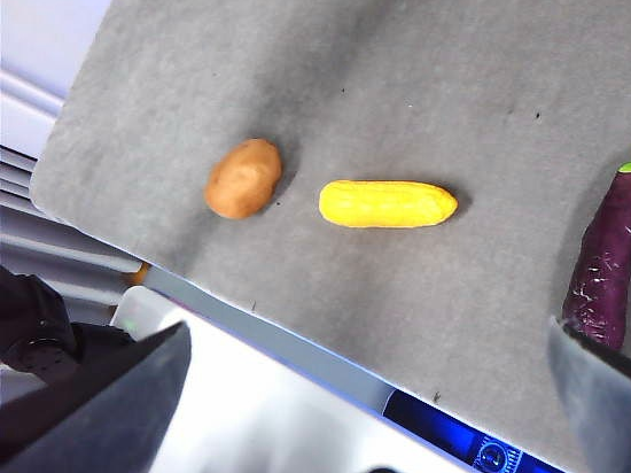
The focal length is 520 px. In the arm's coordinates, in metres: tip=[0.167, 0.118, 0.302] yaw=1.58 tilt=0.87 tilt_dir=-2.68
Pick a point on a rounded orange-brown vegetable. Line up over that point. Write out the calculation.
Rounded orange-brown vegetable: pixel (243, 178)
Spot straight below the gripper: (565, 417)
Offset right in the picture ~ -0.275 m
Offset up in the picture ~ 0.232 m
Picture right, in the arm's axes = (cos(yaw), sin(yaw)) = (cos(1.58), sin(1.58)) = (-0.009, 1.000)
Picture up, in the arm's axes = (-sin(yaw), cos(yaw)) = (-1.000, -0.009)
Move = offset right * picture right + offset up * picture up = -0.275 * (-0.009, 1.000) + 0.232 * (-1.000, -0.009) = (-0.230, -0.277) m
New position = tip + move = (0.167, 0.118) + (-0.230, -0.277) = (-0.063, -0.159) m
Distance to move = sqrt((-0.230)**2 + (-0.277)**2) = 0.360 m
Lined up already (within 0.02 m)? 0.360 >= 0.02, so no
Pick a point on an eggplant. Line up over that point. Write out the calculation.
Eggplant: pixel (594, 304)
Spot straight below the gripper: (565, 417)
Offset right in the picture ~ 0.035 m
Offset up in the picture ~ 0.068 m
Picture right, in the arm's axes = (cos(yaw), sin(yaw)) = (cos(1.58), sin(1.58)) = (-0.009, 1.000)
Picture up, in the arm's axes = (-sin(yaw), cos(yaw)) = (-1.000, -0.009)
Move = offset right * picture right + offset up * picture up = 0.035 * (-0.009, 1.000) + 0.068 * (-1.000, -0.009) = (-0.068, 0.034) m
New position = tip + move = (0.167, 0.118) + (-0.068, 0.034) = (0.099, 0.152) m
Distance to move = sqrt((-0.068)**2 + 0.034**2) = 0.076 m
Lined up already (within 0.02 m)? 0.076 >= 0.02, so no
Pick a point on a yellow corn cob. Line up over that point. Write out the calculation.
Yellow corn cob: pixel (350, 203)
Spot straight below the gripper: (565, 417)
Offset right in the picture ~ -0.153 m
Offset up in the picture ~ 0.180 m
Picture right, in the arm's axes = (cos(yaw), sin(yaw)) = (cos(1.58), sin(1.58)) = (-0.009, 1.000)
Picture up, in the arm's axes = (-sin(yaw), cos(yaw)) = (-1.000, -0.009)
Move = offset right * picture right + offset up * picture up = -0.153 * (-0.009, 1.000) + 0.180 * (-1.000, -0.009) = (-0.179, -0.155) m
New position = tip + move = (0.167, 0.118) + (-0.179, -0.155) = (-0.012, -0.037) m
Distance to move = sqrt((-0.179)**2 + (-0.155)**2) = 0.237 m
Lined up already (within 0.02 m)? 0.237 >= 0.02, so no
